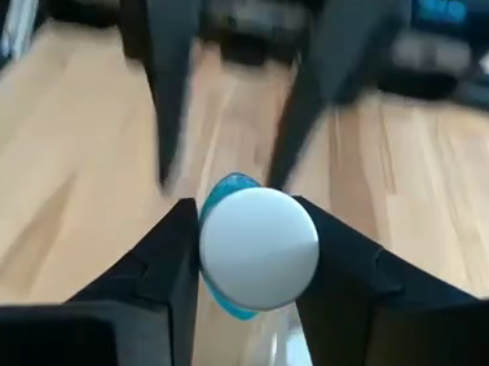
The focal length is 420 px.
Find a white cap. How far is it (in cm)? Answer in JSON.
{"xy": [258, 247], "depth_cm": 7.5}
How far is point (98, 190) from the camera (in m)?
0.353
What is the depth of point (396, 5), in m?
0.142
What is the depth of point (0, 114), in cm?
39.3
